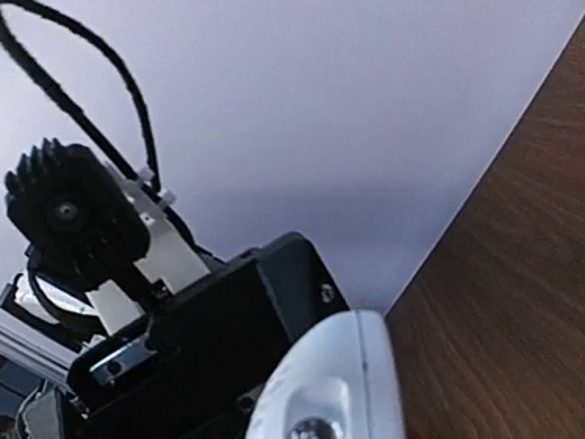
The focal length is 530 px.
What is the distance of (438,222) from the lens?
2.462ft

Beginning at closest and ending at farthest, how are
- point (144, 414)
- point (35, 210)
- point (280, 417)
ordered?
point (280, 417)
point (35, 210)
point (144, 414)

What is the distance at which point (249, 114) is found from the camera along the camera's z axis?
2.283 ft

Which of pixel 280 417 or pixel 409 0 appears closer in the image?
pixel 280 417

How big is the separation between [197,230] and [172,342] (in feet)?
1.794

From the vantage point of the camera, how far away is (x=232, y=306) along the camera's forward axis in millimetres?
195

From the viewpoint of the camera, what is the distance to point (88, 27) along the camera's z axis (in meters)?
0.648

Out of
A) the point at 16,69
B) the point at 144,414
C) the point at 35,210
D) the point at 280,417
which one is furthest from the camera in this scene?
the point at 16,69

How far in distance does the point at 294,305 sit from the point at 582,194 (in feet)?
1.361

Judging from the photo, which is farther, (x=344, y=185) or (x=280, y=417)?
(x=344, y=185)

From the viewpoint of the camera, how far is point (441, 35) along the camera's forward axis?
2.233 ft

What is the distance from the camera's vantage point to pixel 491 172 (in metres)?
0.656

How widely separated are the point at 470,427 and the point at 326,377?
0.435m

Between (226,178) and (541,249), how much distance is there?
1.365ft

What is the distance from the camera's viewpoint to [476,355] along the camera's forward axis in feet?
1.624

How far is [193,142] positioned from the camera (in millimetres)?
700

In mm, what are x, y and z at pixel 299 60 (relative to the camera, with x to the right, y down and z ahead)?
(9, -210, 680)

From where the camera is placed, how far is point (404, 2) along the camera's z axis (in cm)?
66.7

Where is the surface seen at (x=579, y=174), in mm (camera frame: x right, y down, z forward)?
(292, -51, 488)

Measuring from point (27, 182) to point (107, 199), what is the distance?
0.093 ft

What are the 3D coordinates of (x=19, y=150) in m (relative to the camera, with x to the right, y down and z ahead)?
(-0.386, -0.103, 0.683)

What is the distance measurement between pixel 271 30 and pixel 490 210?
1.178 ft
